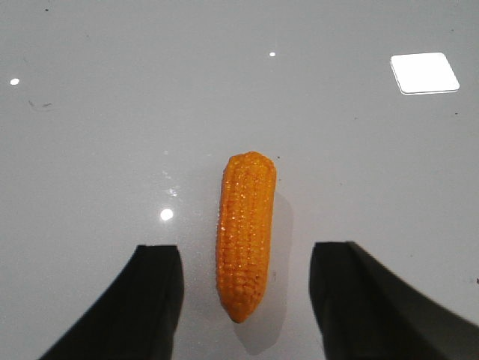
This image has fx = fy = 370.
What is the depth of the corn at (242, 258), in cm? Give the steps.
Real size ~ 13.5 cm
Opposite edges: (237, 322), (251, 151)
Apparent size = sqrt((251 - 237)**2 + (322 - 151)**2) = 172 px
Depth = focal length * real size / apparent size = 370 * 13.5 / 172 = 29.0 cm
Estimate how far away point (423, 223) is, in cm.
30.8
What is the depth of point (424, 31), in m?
0.459
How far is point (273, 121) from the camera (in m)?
0.391
